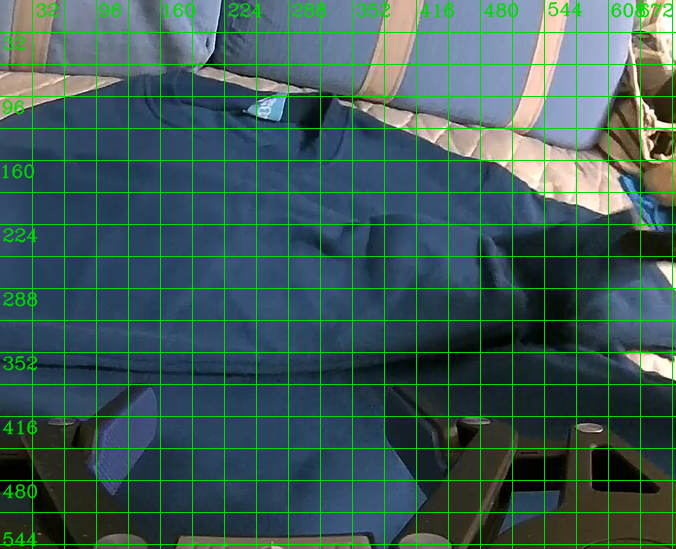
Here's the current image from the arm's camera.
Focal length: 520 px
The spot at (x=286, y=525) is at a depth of 20.7 cm.
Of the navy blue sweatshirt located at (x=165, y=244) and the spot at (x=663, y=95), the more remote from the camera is the spot at (x=663, y=95).
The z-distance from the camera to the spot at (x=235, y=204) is 35.7 cm.
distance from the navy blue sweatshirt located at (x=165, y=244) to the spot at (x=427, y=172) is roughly 28.6 cm
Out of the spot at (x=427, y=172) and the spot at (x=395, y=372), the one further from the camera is the spot at (x=427, y=172).
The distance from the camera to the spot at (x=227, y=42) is 51.1 cm.
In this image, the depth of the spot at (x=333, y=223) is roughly 37.8 cm.
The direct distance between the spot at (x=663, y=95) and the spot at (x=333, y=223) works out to 64.3 cm.
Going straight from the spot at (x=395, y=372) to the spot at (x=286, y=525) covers 11.9 cm.
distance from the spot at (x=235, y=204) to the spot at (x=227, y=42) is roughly 25.9 cm
